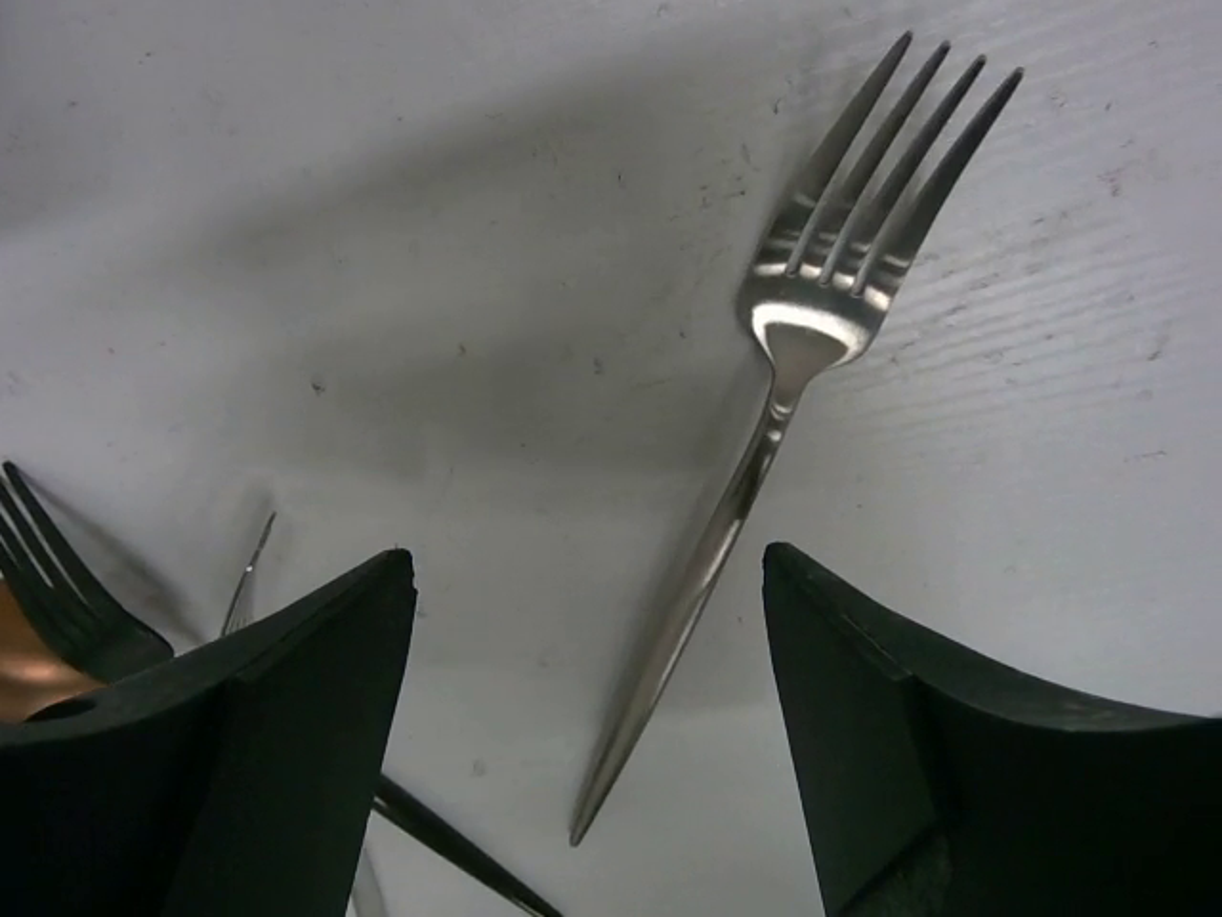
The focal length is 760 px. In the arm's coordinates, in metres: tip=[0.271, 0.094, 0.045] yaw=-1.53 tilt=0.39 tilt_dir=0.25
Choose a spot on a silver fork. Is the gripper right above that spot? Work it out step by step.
Silver fork: pixel (829, 268)
Spot straight below the gripper: (599, 509)
Offset right in the picture ~ 0.043 m
Offset up in the picture ~ 0.053 m
Picture right, in the arm's axes = (cos(yaw), sin(yaw)) = (cos(-1.53), sin(-1.53)) = (0.041, -0.999)
Picture up, in the arm's axes = (-sin(yaw), cos(yaw)) = (0.999, 0.041)
Move = offset right * picture right + offset up * picture up = 0.043 * (0.041, -0.999) + 0.053 * (0.999, 0.041) = (0.055, -0.041) m
Target = tip + move = (0.271, 0.094) + (0.055, -0.041) = (0.326, 0.053) m
Distance to move = sqrt(0.055**2 + (-0.041)**2) = 0.069 m
Lined up (within 0.02 m)? 0.069 >= 0.02, so no
